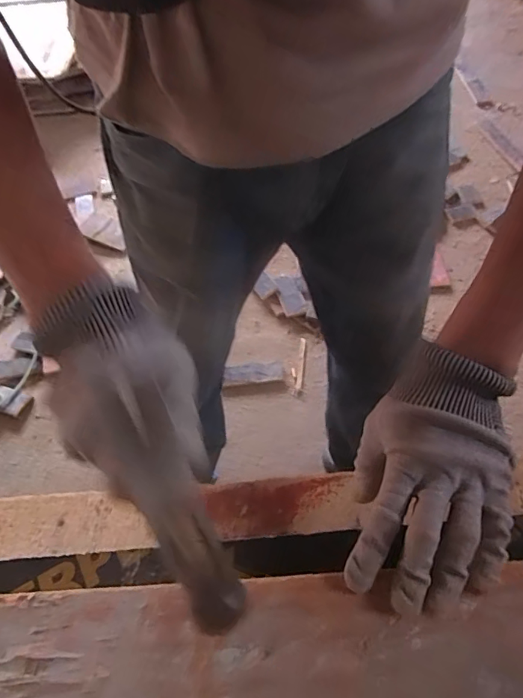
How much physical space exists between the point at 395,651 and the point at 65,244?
33.5cm

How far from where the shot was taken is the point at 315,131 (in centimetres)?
40.3

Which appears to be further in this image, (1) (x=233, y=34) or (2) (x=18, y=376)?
(2) (x=18, y=376)

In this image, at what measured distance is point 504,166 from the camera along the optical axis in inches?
68.14

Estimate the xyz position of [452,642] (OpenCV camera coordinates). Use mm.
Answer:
(123, 189, 283)

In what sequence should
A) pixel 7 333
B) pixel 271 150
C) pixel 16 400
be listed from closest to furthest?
pixel 271 150, pixel 16 400, pixel 7 333

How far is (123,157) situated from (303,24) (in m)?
0.209

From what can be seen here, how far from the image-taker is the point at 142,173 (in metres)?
0.472

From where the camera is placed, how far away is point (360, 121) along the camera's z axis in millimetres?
416

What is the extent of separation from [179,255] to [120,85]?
0.153m

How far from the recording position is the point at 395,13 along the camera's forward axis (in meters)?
0.364

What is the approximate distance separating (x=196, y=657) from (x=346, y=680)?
98mm

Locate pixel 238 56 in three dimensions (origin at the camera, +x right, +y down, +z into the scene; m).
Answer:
(-0.016, -0.208, 0.362)

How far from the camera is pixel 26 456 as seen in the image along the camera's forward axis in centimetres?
121.8

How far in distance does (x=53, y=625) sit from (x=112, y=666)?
5.0 centimetres

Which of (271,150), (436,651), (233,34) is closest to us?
(436,651)

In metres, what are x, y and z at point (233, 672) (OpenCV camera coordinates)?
(-0.018, 0.209, 0.283)

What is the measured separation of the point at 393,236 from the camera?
52.3 cm

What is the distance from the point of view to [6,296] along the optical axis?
1.564 metres

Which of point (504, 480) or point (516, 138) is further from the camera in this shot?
point (516, 138)

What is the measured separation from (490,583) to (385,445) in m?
0.113

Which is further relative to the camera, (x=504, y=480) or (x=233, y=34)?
(x=233, y=34)

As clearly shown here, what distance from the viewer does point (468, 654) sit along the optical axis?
0.914 ft
